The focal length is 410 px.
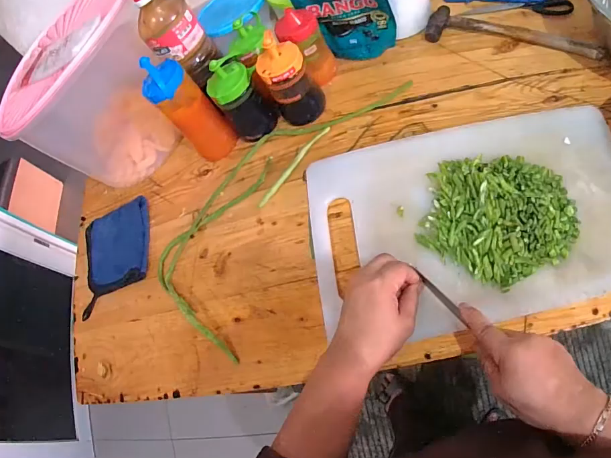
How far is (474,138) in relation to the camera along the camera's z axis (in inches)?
18.79

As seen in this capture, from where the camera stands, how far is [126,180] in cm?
67.5

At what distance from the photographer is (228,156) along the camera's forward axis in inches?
24.03

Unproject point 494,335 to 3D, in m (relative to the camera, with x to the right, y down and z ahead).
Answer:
(0.169, 0.097, 0.337)

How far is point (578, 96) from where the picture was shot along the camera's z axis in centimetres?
45.6

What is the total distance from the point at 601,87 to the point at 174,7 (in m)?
0.594

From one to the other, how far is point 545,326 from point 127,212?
2.049ft

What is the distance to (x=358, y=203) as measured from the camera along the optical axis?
50.4cm

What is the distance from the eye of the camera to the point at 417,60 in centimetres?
56.1

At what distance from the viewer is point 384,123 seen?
53.8cm

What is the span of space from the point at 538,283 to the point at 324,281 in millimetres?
243

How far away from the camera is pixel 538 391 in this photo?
28.9cm

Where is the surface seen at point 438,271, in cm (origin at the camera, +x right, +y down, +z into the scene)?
(14.5, 4.7, 43.5)

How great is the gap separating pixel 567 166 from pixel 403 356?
29.8 centimetres

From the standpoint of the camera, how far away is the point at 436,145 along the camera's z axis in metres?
0.490

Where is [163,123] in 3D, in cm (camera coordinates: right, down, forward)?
(-25.6, -18.1, 67.4)
